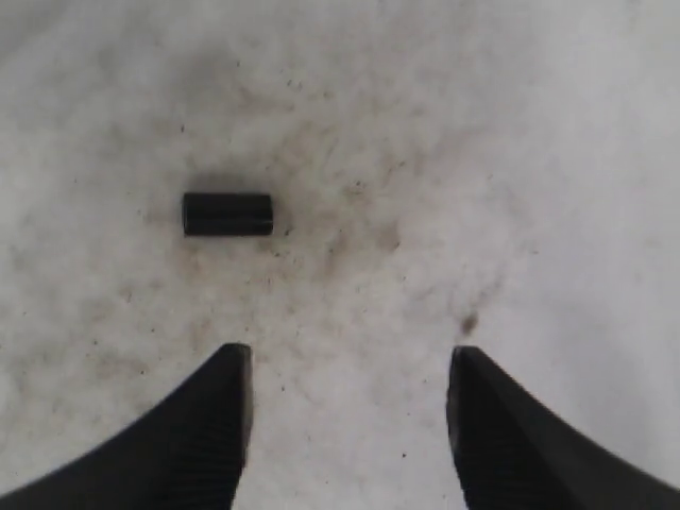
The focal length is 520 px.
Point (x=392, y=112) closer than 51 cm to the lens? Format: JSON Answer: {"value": true}
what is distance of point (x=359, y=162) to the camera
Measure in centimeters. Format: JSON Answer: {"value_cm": 23.1}
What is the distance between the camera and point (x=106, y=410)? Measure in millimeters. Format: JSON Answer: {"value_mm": 210}
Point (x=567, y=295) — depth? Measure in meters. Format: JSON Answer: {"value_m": 0.269}
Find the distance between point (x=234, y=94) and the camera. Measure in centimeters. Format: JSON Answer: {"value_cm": 21.4}
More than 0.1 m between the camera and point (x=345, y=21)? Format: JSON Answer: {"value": true}
